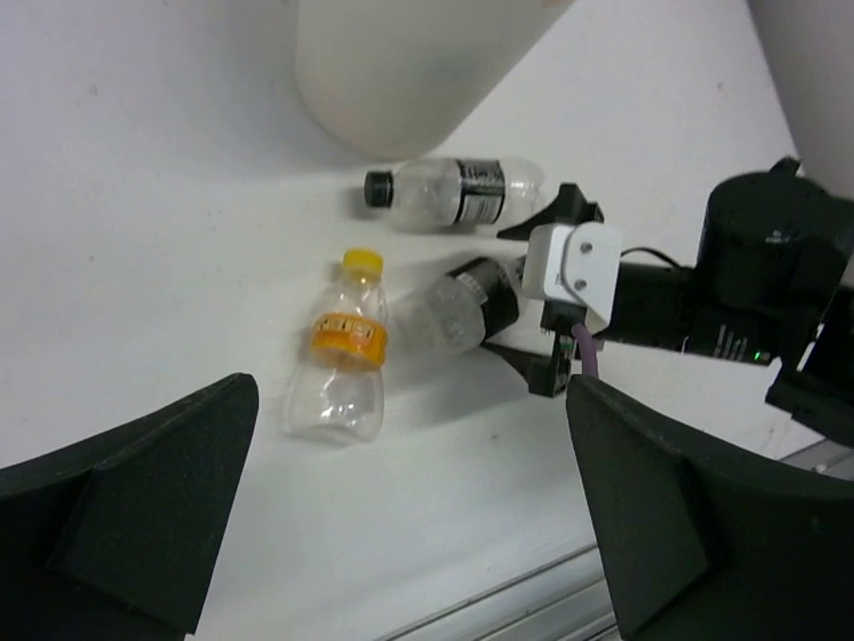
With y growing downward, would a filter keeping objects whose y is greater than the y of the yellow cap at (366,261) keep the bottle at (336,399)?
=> Yes
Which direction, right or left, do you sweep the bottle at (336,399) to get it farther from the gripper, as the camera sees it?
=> Left
